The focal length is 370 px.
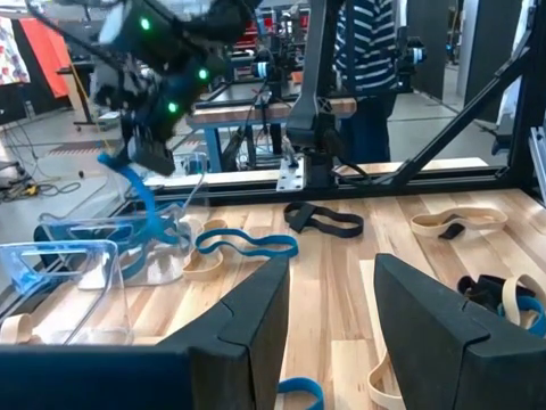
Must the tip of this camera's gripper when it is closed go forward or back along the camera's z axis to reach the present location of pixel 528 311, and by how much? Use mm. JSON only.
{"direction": "forward", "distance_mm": 239}

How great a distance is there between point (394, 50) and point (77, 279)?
1439mm

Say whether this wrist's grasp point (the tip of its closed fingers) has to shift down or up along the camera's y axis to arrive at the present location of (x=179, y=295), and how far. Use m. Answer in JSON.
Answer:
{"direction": "down", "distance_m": 0.092}

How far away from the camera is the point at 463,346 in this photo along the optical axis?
2.25 inches

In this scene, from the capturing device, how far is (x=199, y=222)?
2.072ft

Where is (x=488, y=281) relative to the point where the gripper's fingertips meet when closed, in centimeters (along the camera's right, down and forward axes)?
(20.7, 6.1, 25.9)

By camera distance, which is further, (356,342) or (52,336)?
(52,336)

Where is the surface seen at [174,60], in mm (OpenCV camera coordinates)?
(-113, -167, 439)

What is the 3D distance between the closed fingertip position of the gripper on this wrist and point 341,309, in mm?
319

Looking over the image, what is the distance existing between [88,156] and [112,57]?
4.353m

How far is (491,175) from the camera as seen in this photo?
2.143ft

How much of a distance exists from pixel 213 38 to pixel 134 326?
1.133 feet

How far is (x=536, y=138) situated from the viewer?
577 millimetres

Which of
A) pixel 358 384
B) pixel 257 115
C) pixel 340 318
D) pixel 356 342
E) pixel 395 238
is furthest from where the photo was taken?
pixel 257 115

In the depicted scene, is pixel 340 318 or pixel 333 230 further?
pixel 333 230

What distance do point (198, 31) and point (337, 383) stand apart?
0.402 meters

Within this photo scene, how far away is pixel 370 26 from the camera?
4.683 ft

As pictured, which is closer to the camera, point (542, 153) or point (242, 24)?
point (242, 24)

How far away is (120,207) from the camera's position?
70.2 centimetres

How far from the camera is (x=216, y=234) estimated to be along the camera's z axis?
0.568 metres

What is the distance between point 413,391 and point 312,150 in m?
0.586

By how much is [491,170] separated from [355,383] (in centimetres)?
53.9

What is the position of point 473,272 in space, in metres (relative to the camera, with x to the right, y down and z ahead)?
(0.248, 0.084, 0.433)

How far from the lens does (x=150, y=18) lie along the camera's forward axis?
401mm

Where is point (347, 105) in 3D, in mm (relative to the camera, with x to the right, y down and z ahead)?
(310, -411, 1507)

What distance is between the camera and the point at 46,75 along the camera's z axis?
5.131 metres

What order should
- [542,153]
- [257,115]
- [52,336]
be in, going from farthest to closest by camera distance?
[257,115]
[542,153]
[52,336]
